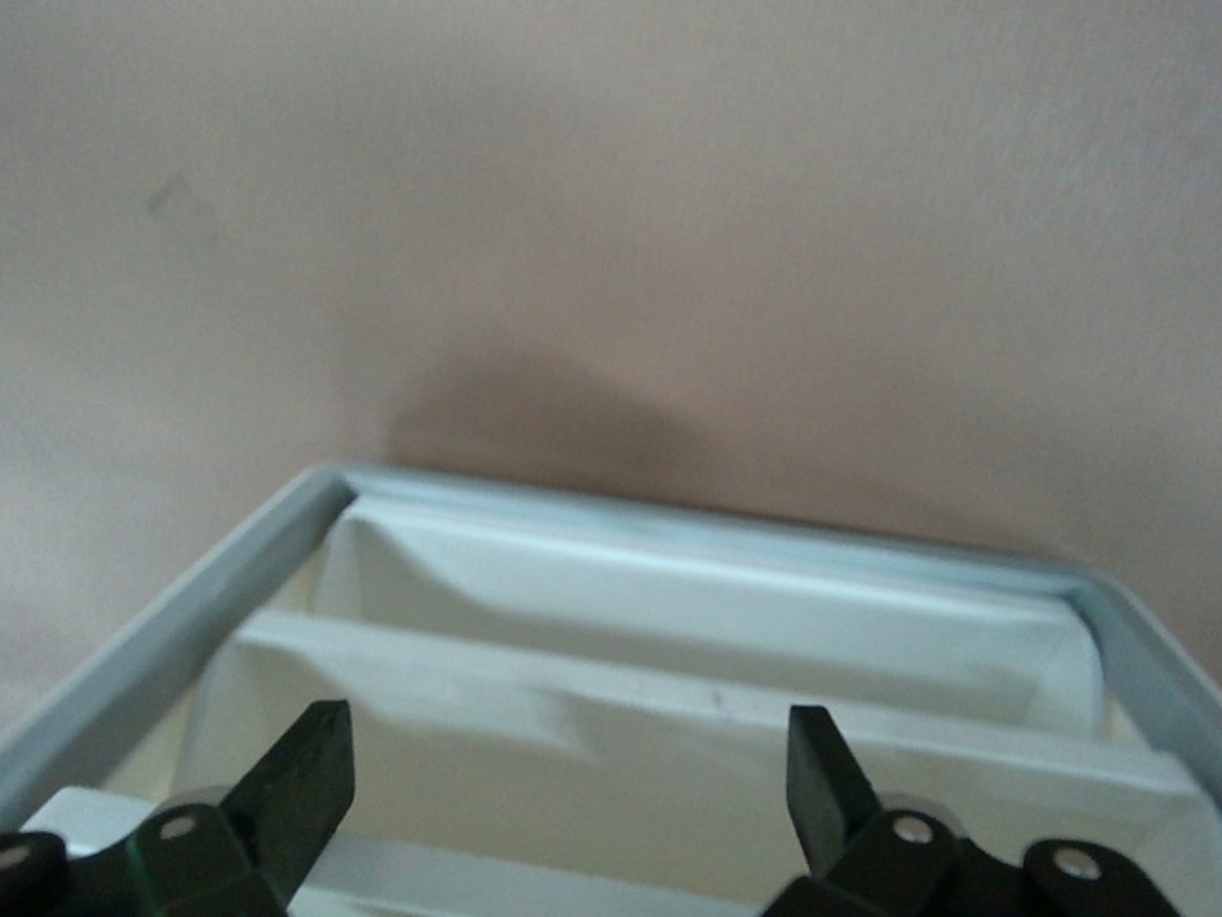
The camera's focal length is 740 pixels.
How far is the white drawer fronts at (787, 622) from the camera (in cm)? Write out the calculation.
Real size ≈ 25.4 cm
Edges: (324, 549), (1101, 672)
Size in the image = √((1101 - 324)² + (672 - 549)²) = 787 px
Distance from the camera = focal length × real size / size in the image = 740 × 25.4 / 787 = 23.9 cm
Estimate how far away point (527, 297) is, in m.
0.244
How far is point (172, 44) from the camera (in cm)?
22.8
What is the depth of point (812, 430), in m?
0.248
